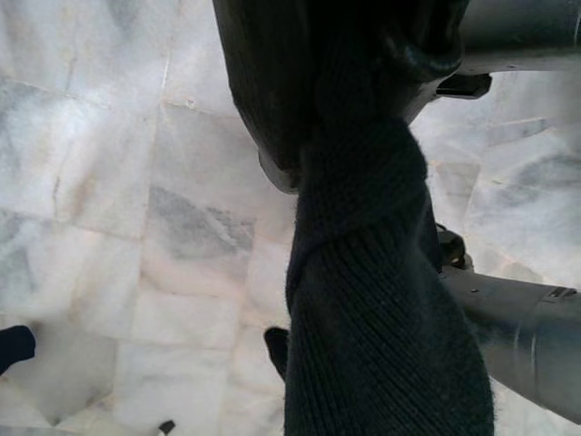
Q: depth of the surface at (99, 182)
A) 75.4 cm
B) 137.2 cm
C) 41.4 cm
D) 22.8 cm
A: A
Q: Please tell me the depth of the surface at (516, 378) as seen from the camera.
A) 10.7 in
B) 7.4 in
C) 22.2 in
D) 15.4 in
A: A
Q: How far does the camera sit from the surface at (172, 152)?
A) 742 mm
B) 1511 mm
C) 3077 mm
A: A
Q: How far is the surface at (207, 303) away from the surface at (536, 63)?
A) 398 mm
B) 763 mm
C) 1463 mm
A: B
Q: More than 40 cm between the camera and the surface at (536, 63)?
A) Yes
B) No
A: B
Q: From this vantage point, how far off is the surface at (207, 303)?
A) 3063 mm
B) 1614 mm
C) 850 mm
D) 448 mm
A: C
